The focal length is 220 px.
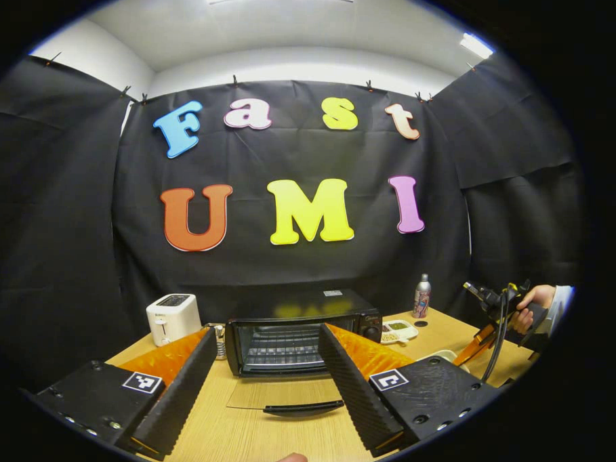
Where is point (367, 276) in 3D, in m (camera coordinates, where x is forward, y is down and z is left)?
(0.889, 0.214, -0.261)

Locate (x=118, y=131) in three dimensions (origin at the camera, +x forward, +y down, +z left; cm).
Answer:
(62.2, -56.5, 85.7)

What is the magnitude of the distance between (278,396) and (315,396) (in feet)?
0.25

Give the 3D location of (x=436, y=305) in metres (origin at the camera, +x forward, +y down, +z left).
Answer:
(0.934, 0.426, -0.696)

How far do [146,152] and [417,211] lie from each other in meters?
1.31

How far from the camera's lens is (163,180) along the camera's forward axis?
2.501 ft

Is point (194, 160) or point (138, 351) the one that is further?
point (194, 160)

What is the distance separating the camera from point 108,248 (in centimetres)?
59.2

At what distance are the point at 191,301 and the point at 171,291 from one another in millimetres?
247

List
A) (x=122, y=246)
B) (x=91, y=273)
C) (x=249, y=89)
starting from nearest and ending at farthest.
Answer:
(x=91, y=273) → (x=122, y=246) → (x=249, y=89)

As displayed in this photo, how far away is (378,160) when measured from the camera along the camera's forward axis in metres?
0.95

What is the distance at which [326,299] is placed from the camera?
1.709 ft

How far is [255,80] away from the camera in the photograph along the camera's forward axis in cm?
89.2

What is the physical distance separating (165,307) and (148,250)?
393 millimetres

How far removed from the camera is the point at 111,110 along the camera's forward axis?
21.11 inches

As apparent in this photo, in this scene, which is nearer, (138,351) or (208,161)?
(138,351)

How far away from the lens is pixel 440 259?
0.95 meters

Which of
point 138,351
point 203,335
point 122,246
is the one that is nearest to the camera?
point 203,335

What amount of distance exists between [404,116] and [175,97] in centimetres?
126.4

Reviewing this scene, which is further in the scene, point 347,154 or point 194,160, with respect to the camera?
point 347,154

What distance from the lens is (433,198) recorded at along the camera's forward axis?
973mm

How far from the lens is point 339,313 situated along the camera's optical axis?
415mm

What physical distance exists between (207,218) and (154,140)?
1.770 ft
